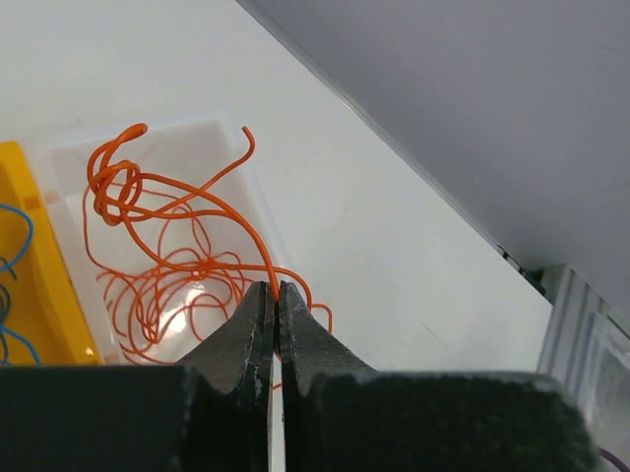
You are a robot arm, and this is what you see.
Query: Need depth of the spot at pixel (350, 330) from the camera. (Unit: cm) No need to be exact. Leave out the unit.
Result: 37
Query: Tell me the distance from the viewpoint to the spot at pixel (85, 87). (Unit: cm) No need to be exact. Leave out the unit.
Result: 31
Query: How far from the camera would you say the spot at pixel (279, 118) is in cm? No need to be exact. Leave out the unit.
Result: 40
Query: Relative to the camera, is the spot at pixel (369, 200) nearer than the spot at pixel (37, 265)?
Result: no
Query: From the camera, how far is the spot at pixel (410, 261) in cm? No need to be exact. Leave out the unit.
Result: 43
